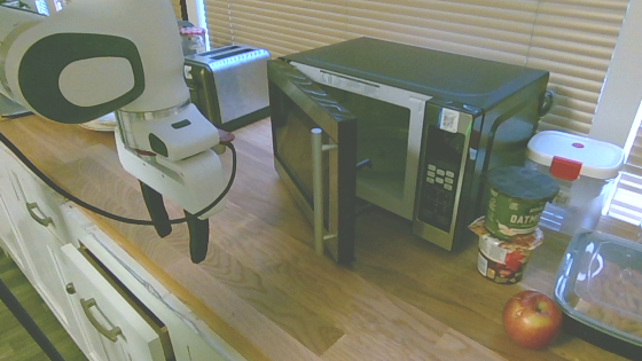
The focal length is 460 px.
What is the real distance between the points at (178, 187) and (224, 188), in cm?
5.5
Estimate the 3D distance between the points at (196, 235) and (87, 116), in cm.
20.6
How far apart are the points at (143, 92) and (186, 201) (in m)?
0.134
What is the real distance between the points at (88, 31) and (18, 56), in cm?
6.2
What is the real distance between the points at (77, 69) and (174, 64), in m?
0.108
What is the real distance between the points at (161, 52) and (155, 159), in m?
0.140
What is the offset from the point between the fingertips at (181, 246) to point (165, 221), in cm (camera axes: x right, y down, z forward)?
-2.8, -3.5, 1.3
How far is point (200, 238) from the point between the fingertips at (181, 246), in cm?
6.8
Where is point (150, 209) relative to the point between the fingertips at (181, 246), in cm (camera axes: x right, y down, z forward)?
-4.2, -5.4, -0.4
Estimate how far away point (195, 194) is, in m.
0.511
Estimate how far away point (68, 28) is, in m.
0.412
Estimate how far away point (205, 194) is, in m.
0.519
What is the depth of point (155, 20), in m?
0.466
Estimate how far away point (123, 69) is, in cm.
44.1
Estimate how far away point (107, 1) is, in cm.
43.8
